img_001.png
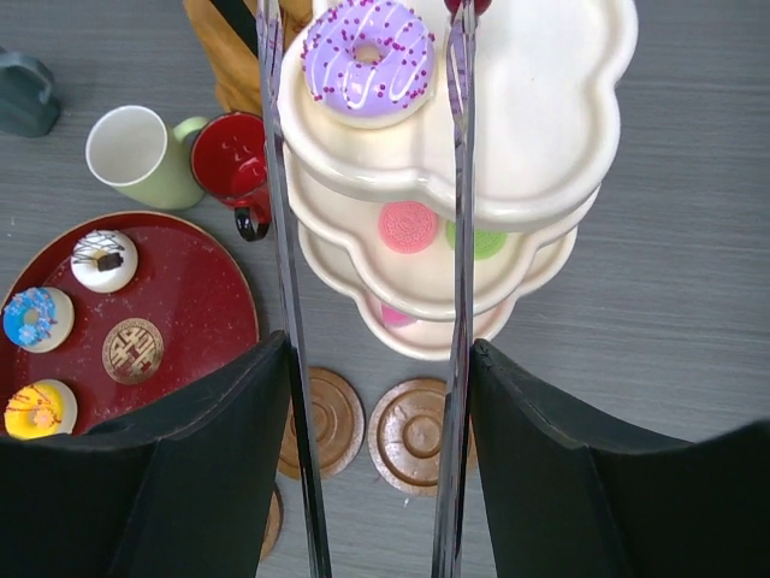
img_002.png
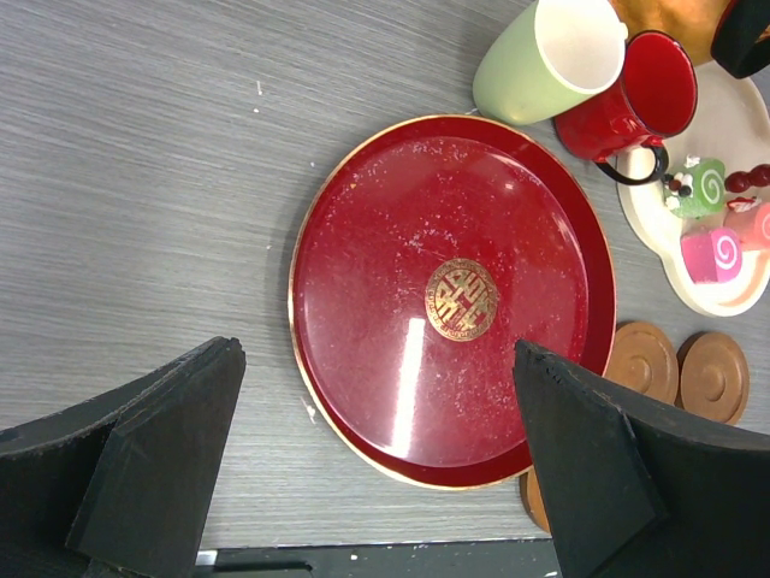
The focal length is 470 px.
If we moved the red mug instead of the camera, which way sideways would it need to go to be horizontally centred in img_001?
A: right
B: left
A: right
